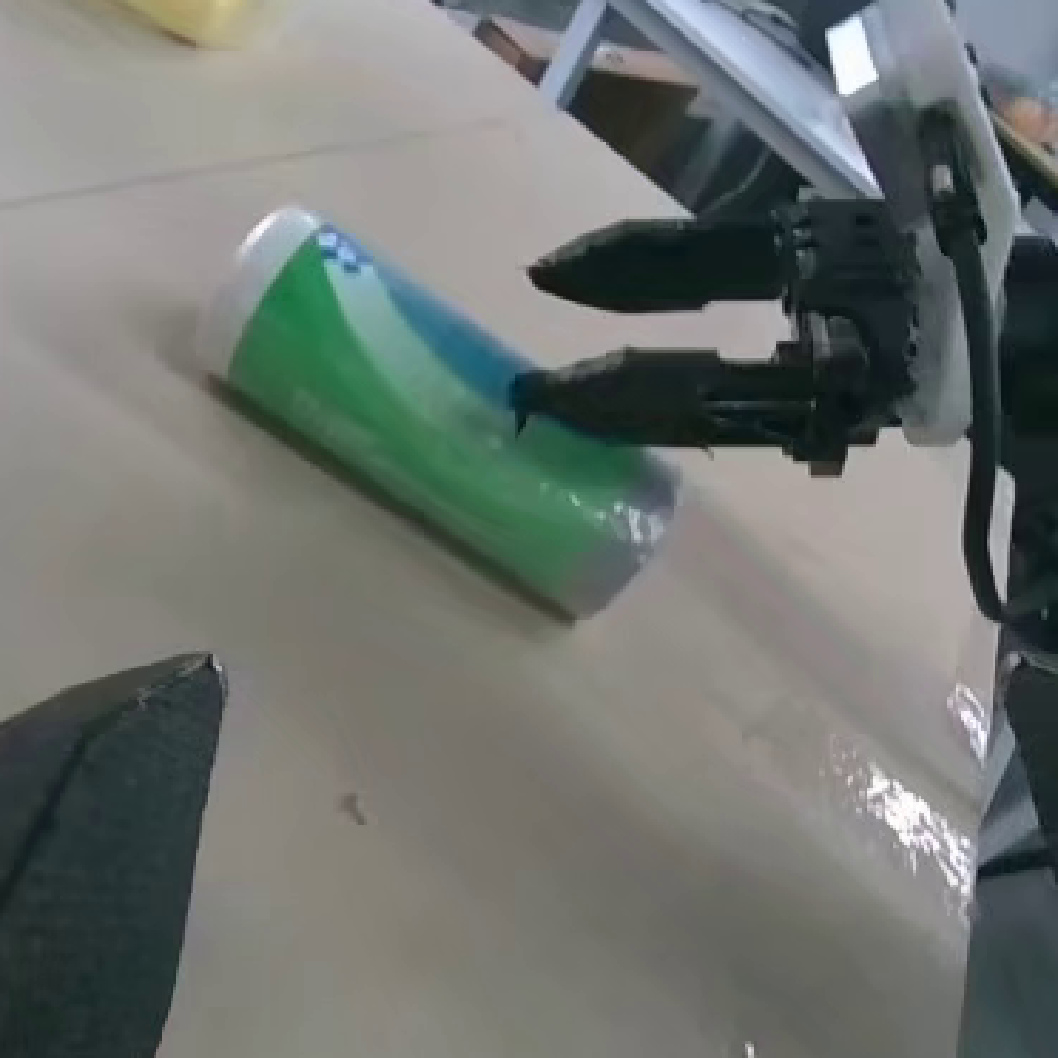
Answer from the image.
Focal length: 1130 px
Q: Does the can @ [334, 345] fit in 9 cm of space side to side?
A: yes
